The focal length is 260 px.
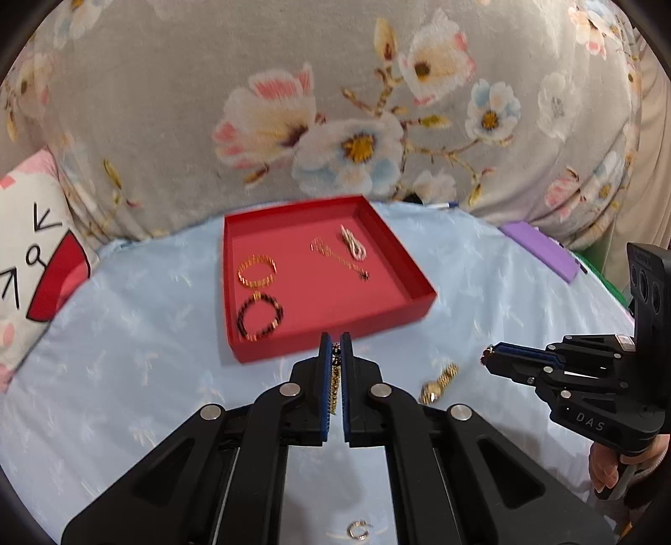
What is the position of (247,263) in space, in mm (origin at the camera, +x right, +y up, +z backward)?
(-134, 14, -377)

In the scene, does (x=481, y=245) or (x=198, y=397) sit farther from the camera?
(x=481, y=245)

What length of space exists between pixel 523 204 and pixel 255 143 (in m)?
0.688

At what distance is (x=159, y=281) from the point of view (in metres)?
0.340

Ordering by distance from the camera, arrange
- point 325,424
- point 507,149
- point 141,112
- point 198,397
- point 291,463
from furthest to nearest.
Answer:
point 507,149, point 141,112, point 198,397, point 291,463, point 325,424

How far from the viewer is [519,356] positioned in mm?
139

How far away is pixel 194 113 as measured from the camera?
1.029 ft

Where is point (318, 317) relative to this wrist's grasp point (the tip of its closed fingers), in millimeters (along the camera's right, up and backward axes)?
(-21, -22, -191)

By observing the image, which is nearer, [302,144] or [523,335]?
[523,335]

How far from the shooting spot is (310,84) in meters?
0.334

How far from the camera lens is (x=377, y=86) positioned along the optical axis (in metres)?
0.352

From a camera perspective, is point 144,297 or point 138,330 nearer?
point 138,330

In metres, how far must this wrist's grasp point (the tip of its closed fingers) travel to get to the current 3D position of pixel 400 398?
0.061

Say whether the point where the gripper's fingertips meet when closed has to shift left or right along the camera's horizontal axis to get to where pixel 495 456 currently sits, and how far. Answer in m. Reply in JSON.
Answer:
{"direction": "right", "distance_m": 0.045}

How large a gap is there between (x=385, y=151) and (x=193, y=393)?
508mm

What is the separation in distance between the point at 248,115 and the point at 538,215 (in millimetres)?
806

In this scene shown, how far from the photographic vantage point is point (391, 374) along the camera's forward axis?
0.267 metres

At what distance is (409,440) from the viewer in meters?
0.055

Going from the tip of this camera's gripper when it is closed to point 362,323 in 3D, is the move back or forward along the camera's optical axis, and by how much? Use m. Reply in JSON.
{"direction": "forward", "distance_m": 0.146}

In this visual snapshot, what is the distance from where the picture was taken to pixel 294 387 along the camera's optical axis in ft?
0.261

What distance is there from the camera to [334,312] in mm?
329

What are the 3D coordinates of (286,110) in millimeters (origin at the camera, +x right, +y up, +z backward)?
(-82, 267, -361)

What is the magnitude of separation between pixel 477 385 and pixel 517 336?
12.7 cm

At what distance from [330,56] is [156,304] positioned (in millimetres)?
462

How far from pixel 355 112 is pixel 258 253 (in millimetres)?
294

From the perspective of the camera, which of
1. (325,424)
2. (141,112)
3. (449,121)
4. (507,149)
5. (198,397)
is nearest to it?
(325,424)

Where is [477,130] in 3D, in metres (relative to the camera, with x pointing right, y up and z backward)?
(0.312, 0.312, -0.440)
